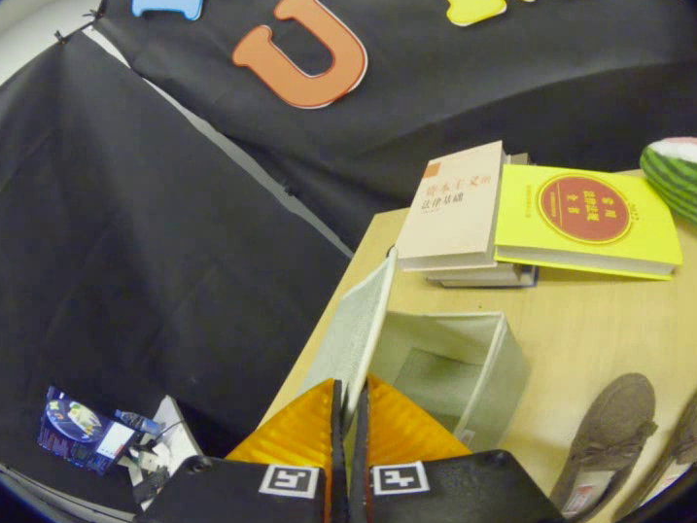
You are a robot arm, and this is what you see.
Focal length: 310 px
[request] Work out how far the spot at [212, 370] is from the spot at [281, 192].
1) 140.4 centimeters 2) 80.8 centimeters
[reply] 2) 80.8 centimeters
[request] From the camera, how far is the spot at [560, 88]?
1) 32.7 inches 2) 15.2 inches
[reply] 2) 15.2 inches
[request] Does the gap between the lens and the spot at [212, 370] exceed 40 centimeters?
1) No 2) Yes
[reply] 2) Yes
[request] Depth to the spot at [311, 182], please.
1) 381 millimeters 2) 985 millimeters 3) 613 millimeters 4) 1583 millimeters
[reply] 2) 985 millimeters
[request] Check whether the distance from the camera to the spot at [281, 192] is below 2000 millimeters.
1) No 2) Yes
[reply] 2) Yes
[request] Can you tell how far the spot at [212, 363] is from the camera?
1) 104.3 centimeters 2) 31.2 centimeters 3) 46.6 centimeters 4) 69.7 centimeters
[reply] 1) 104.3 centimeters
